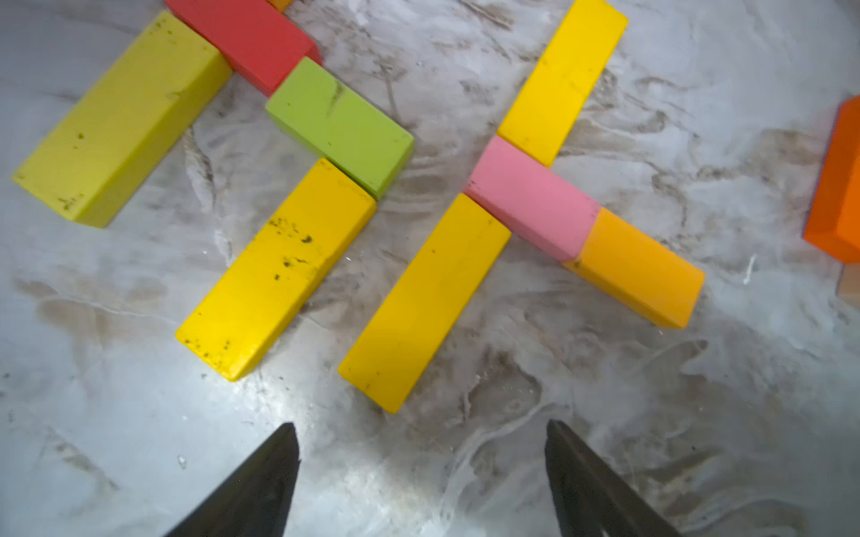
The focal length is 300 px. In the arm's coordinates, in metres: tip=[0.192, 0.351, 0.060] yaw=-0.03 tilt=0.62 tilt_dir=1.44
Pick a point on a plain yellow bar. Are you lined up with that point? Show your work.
Plain yellow bar: pixel (88, 166)
Where the gripper would land if it went straight down: (418, 400)
Gap right in the picture ≈ -0.136 m
Gap up in the picture ≈ 0.090 m
Picture right, in the arm's axes = (cos(yaw), sin(yaw)) = (cos(-0.03), sin(-0.03)) = (1.000, -0.030)
Picture up, in the arm's axes = (-sin(yaw), cos(yaw)) = (0.030, 1.000)
Move = gap right * picture right + gap up * picture up = -0.136 * (1.000, -0.030) + 0.090 * (0.030, 1.000) = (-0.133, 0.094) m
Target = tip + move = (0.192, 0.351) + (-0.133, 0.094) = (0.059, 0.445) m
Length of the move = sqrt((-0.133)^2 + 0.094^2) = 0.163 m
Lined up (within 0.02 m)? 0.163 >= 0.02, so no
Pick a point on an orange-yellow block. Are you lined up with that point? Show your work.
Orange-yellow block: pixel (622, 262)
Where the gripper would land if it went straight down: (418, 400)
Gap right in the picture ≈ 0.094 m
Gap up in the picture ≈ 0.061 m
Picture right, in the arm's axes = (cos(yaw), sin(yaw)) = (cos(-0.03), sin(-0.03)) = (1.000, -0.030)
Picture up, in the arm's axes = (-sin(yaw), cos(yaw)) = (0.030, 1.000)
Move = gap right * picture right + gap up * picture up = 0.094 * (1.000, -0.030) + 0.061 * (0.030, 1.000) = (0.096, 0.058) m
Target = tip + move = (0.192, 0.351) + (0.096, 0.058) = (0.288, 0.409) m
Length of the move = sqrt(0.096^2 + 0.058^2) = 0.112 m
Lined up (within 0.02 m)? 0.112 >= 0.02, so no
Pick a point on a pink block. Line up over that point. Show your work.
Pink block: pixel (544, 209)
Where the gripper would land if it went straight down: (418, 400)
Gap right in the picture ≈ 0.057 m
Gap up in the picture ≈ 0.082 m
Picture right, in the arm's axes = (cos(yaw), sin(yaw)) = (cos(-0.03), sin(-0.03)) = (1.000, -0.030)
Picture up, in the arm's axes = (-sin(yaw), cos(yaw)) = (0.030, 1.000)
Move = gap right * picture right + gap up * picture up = 0.057 * (1.000, -0.030) + 0.082 * (0.030, 1.000) = (0.059, 0.080) m
Target = tip + move = (0.192, 0.351) + (0.059, 0.080) = (0.251, 0.431) m
Length of the move = sqrt(0.059^2 + 0.080^2) = 0.099 m
Lined up before the move (within 0.02 m)? 0.099 >= 0.02, so no
